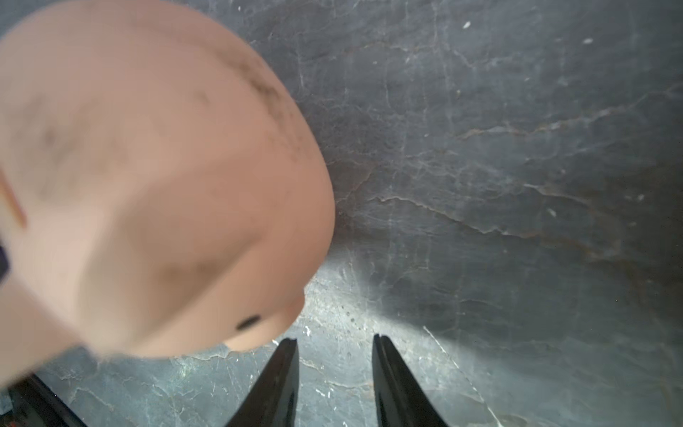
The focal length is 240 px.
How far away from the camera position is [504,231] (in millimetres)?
110

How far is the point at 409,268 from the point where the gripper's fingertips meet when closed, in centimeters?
5.2

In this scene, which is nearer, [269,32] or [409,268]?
[409,268]

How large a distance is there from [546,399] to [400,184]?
0.111 m

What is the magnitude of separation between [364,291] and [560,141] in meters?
0.110

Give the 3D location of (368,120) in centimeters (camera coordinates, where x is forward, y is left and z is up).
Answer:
(12.9, -1.8, 4.7)

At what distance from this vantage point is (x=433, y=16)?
0.116 metres

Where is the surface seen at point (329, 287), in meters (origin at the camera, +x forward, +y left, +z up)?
(0.140, 0.003, -0.041)

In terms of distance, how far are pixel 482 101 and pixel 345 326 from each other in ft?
0.423

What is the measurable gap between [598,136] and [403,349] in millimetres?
124

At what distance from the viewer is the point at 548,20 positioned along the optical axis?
10.1cm

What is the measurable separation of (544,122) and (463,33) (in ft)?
0.173

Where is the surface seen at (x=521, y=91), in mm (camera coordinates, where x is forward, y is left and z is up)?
(106, -83, 50)

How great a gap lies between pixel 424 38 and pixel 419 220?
84 millimetres

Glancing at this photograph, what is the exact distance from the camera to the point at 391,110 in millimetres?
125

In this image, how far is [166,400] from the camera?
194mm

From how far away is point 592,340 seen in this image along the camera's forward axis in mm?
100

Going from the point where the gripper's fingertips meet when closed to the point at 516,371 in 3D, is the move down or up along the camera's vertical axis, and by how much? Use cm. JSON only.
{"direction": "down", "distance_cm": 1.7}

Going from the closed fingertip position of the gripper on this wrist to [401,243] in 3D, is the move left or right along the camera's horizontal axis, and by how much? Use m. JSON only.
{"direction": "right", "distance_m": 0.030}

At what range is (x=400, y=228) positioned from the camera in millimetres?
126

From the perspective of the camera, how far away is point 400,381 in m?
0.071

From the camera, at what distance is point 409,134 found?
122 millimetres

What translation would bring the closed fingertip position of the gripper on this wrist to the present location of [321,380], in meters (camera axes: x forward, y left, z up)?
(0.050, 0.013, -0.044)

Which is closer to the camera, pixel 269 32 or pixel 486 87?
pixel 486 87
